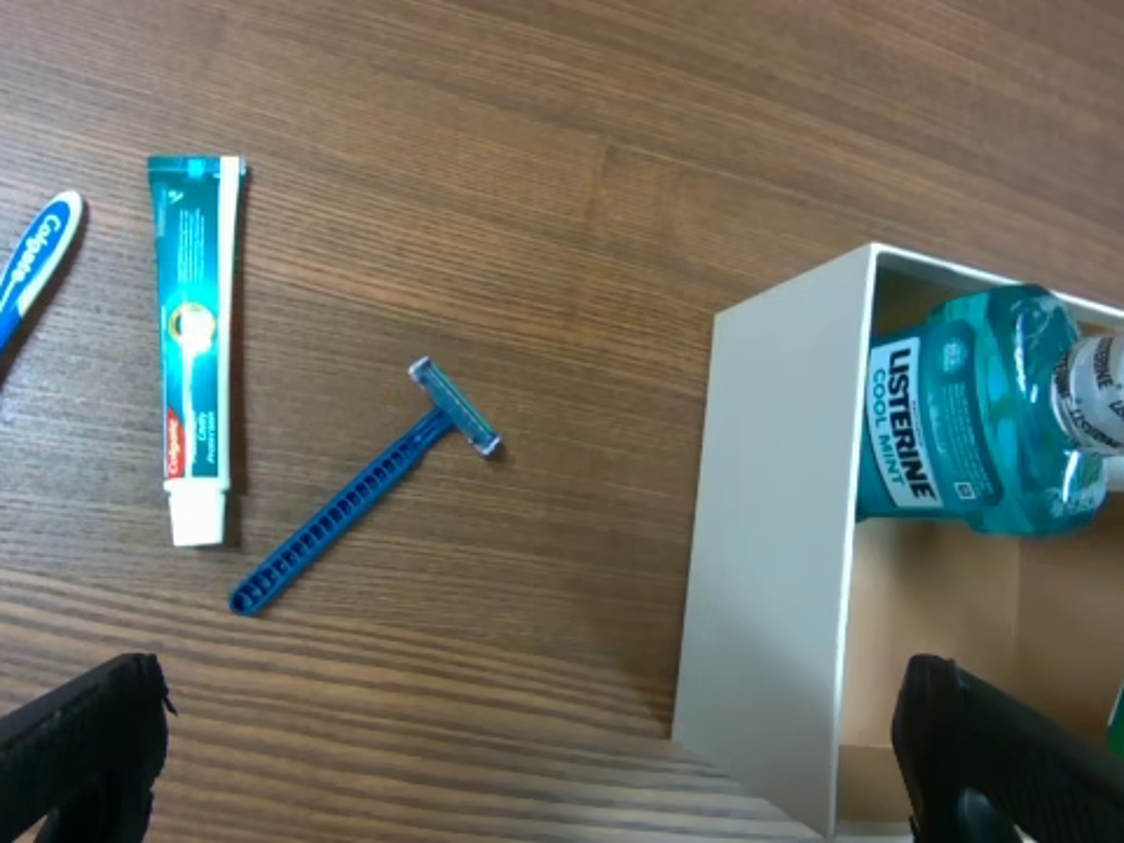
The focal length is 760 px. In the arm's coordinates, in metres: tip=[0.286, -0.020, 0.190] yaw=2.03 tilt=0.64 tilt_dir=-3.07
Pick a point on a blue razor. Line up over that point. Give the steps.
Blue razor: pixel (453, 417)
Spot straight below the gripper: (386, 579)
Error right in the picture ≈ 0.022 m
Error up in the picture ≈ 0.060 m
Picture right, in the arm's axes = (cos(yaw), sin(yaw)) = (cos(2.03), sin(2.03)) = (-0.443, 0.896)
Picture up, in the arm's axes = (-sin(yaw), cos(yaw)) = (-0.896, -0.443)
Move = error right × picture right + error up × picture up = 0.022 × (-0.443, 0.896) + 0.060 × (-0.896, -0.443) = (-0.064, -0.007) m
New position = tip + move = (0.286, -0.020) + (-0.064, -0.007) = (0.222, -0.027) m
Length of the move = √((-0.064)² + (-0.007)²) = 0.064 m
Lined up to begin with (within 0.02 m)? 0.064 ≥ 0.02, so no
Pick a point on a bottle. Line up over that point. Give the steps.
Bottle: pixel (1010, 401)
Spot straight below the gripper: (386, 579)
Error right in the picture ≈ 0.164 m
Error up in the picture ≈ 0.056 m
Picture right, in the arm's axes = (cos(yaw), sin(yaw)) = (cos(2.03), sin(2.03)) = (-0.443, 0.896)
Picture up, in the arm's axes = (-sin(yaw), cos(yaw)) = (-0.896, -0.443)
Move = error right × picture right + error up × picture up = 0.164 × (-0.443, 0.896) + 0.056 × (-0.896, -0.443) = (-0.123, 0.122) m
New position = tip + move = (0.286, -0.020) + (-0.123, 0.122) = (0.163, 0.102) m
Length of the move = √((-0.123)² + 0.122²) = 0.173 m
Lined up to begin with (within 0.02 m)? 0.173 ≥ 0.02, so no
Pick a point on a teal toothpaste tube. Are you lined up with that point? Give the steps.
Teal toothpaste tube: pixel (193, 179)
Spot straight below the gripper: (386, 579)
Error right in the picture ≈ -0.076 m
Error up in the picture ≈ 0.145 m
Picture right, in the arm's axes = (cos(yaw), sin(yaw)) = (cos(2.03), sin(2.03)) = (-0.443, 0.896)
Picture up, in the arm's axes = (-sin(yaw), cos(yaw)) = (-0.896, -0.443)
Move = error right × picture right + error up × picture up = -0.076 × (-0.443, 0.896) + 0.145 × (-0.896, -0.443) = (-0.096, -0.132) m
New position = tip + move = (0.286, -0.020) + (-0.096, -0.132) = (0.190, -0.152) m
Length of the move = √((-0.096)² + (-0.132)²) = 0.163 m
Lined up (within 0.02 m)? 0.163 ≥ 0.02, so no
